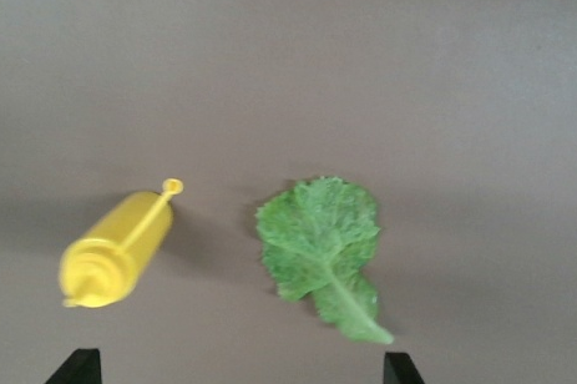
[INFO] the crinkled green lettuce leaf near (318,230) offset left or right of the gripper: 49 mm right
[INFO] forward gap from the jaw tips along the gripper's axis to the mustard bottle near (102,266): 141 mm
[INFO] the mustard bottle near (102,266) lateral offset from jaws: 99 mm left
[INFO] the crinkled green lettuce leaf near (318,230) approach-axis distance ahead of gripper: 275 mm
